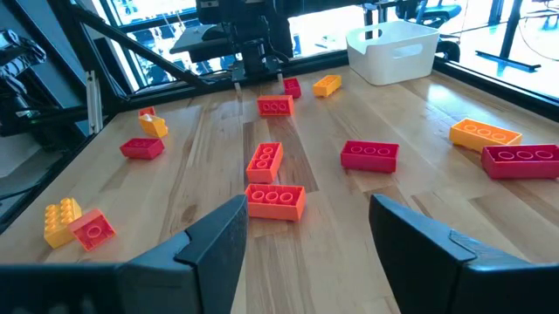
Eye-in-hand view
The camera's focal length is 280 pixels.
How long is the red block located at (371, 156), measured along its longest visible side (m)? Number only. -> 0.063
Checking: how far is the red block located at (371, 156) from the orange block located at (474, 134) (m)? Number only. -> 0.126
What's the distance to the orange block located at (474, 134) from the camera position (m)? Number only. -> 0.332
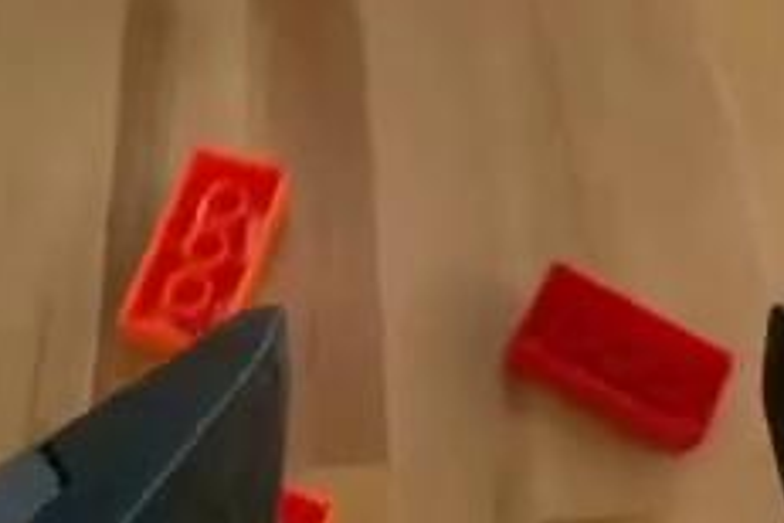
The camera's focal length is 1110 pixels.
What's the distance to the red block located at (599, 348) from the camera position (m)? Number only. -> 0.339
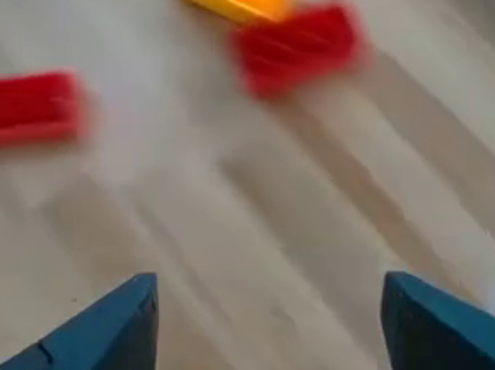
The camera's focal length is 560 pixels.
What's the distance to the red block located at (302, 46) from the camera position (m)? Number only. -> 0.287
